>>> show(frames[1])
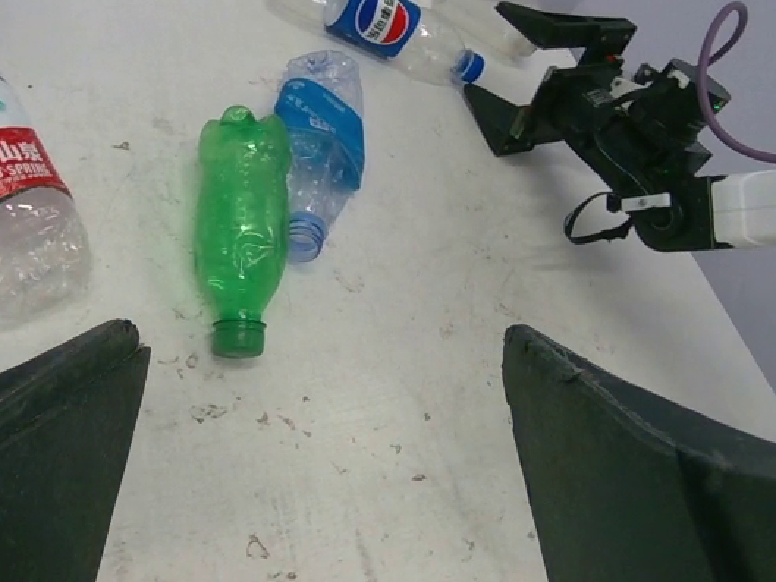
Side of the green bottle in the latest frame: left.
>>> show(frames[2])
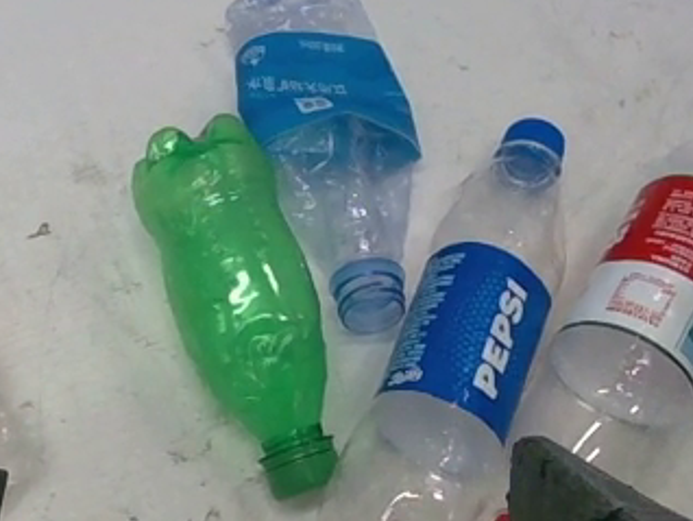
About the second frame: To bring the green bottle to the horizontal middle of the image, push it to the right.
